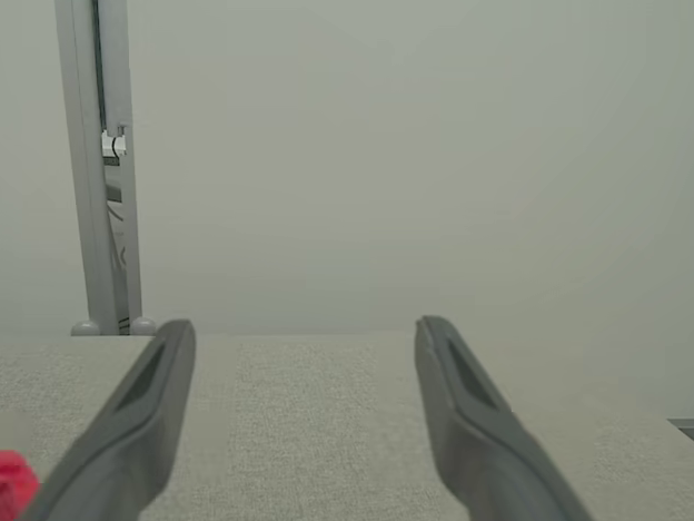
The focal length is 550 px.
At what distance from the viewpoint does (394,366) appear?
17.16 inches

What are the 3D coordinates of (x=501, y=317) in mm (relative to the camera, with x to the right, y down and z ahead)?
(213, 80, 796)

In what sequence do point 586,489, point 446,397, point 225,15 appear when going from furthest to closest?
point 225,15, point 586,489, point 446,397

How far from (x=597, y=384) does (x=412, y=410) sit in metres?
0.168

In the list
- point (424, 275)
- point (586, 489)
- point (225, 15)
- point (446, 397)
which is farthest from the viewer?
point (424, 275)

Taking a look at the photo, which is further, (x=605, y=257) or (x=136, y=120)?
(x=605, y=257)

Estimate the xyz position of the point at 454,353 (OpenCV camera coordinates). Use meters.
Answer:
(0.018, 0.016, 0.097)

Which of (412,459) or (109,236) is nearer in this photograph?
(412,459)

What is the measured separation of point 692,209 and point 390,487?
2.188ft

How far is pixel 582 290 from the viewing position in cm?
79.7

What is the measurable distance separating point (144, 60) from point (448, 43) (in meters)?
0.352

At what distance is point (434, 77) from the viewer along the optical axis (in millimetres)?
656

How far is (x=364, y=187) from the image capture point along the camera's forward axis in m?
0.694

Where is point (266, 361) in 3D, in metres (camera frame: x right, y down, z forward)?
(-0.063, 0.078, 0.424)

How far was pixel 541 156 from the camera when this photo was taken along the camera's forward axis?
71.2 cm

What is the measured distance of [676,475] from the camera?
348 millimetres

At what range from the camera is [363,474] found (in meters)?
0.311

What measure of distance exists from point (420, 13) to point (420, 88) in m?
0.083

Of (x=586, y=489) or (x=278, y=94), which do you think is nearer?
(x=586, y=489)

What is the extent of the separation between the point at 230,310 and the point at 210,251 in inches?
3.51

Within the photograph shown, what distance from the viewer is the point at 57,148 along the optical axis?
1.998 ft

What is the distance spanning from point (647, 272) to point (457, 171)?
0.320 metres

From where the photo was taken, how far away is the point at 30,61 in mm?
569
